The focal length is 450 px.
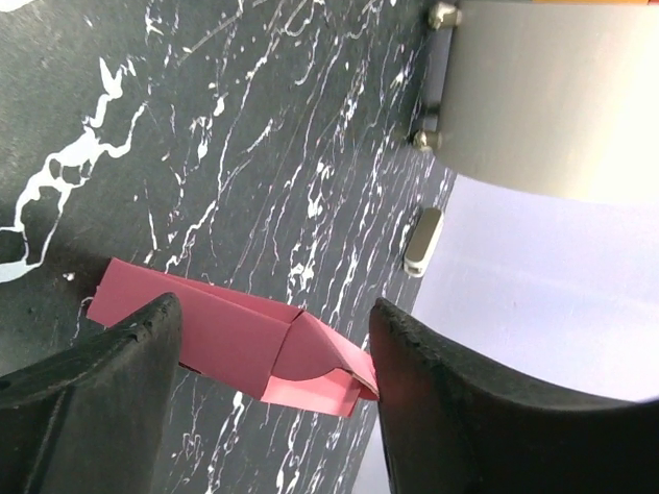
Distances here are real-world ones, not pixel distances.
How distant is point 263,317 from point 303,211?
0.176 meters

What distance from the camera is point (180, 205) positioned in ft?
0.645

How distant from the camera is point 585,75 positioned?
0.398 meters

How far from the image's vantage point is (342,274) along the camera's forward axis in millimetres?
423

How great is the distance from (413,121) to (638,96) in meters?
0.200

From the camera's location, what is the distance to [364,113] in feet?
1.229

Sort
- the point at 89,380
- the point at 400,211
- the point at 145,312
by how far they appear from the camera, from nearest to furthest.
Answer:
the point at 89,380 → the point at 145,312 → the point at 400,211

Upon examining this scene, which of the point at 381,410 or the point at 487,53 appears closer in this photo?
the point at 381,410

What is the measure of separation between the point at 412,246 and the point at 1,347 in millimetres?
561

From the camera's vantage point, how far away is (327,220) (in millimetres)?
358

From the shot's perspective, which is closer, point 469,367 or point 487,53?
point 469,367

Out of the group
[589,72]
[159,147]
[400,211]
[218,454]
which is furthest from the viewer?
[400,211]

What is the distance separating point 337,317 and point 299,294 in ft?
0.350

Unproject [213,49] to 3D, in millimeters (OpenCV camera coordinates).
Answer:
(-51, -86, 192)

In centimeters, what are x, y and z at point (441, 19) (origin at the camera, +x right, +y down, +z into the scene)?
(10.9, -22.4, 45.6)

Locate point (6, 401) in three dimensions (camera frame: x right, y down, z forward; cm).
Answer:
(-4.3, 2.1, 5.5)

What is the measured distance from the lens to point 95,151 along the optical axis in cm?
14.9

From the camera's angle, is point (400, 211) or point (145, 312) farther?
point (400, 211)

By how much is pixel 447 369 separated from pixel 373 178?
361 millimetres

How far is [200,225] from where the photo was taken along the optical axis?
21.3cm

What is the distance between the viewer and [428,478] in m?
0.092

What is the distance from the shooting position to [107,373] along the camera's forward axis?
82 millimetres

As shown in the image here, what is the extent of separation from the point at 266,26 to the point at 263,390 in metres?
0.177
